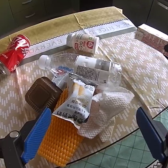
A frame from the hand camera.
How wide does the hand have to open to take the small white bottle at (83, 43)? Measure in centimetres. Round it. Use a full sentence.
The real-world width of the small white bottle at (83, 43) is close to 5 cm.
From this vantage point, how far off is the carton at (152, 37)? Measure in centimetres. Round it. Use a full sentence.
In camera coordinates, the carton at (152, 37) has a depth of 28 cm.
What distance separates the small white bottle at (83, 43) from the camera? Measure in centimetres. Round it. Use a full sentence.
The z-distance from the camera to the small white bottle at (83, 43) is 31 cm.
